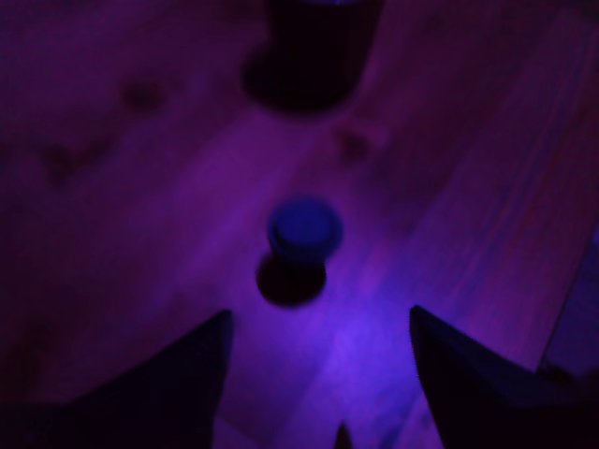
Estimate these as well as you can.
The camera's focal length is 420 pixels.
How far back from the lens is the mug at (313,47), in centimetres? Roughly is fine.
About 27 cm from the camera.
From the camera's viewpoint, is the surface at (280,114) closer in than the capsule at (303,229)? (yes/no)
no
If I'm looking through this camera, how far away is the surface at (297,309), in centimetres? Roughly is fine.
22 cm, roughly.
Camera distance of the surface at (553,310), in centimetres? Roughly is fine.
Roughly 23 cm from the viewpoint.
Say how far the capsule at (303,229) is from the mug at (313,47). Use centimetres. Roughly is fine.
~14 cm
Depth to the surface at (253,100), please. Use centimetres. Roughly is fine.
Its depth is about 30 cm.
